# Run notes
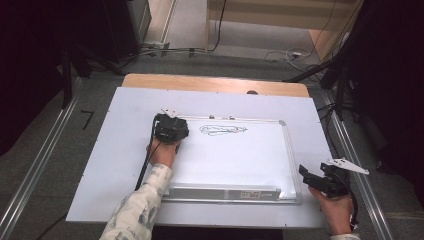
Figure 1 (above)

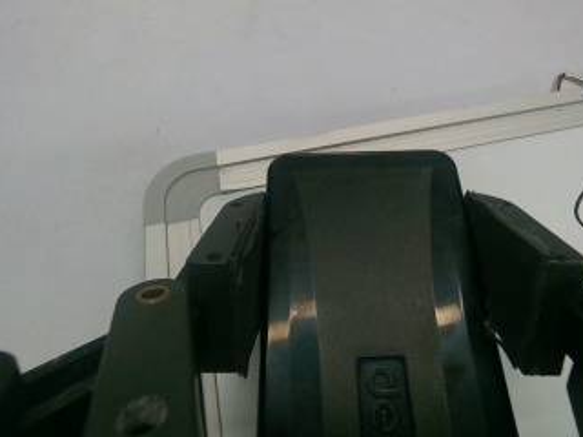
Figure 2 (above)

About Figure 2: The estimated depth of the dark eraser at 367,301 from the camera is 0.078 meters.
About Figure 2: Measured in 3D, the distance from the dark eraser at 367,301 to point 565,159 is 0.107 meters.
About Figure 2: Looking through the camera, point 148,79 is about 0.181 meters away.
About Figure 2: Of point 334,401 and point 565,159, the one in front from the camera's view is point 334,401.
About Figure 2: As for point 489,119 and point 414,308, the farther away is point 489,119.
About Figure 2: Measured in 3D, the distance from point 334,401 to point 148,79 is 0.162 meters.
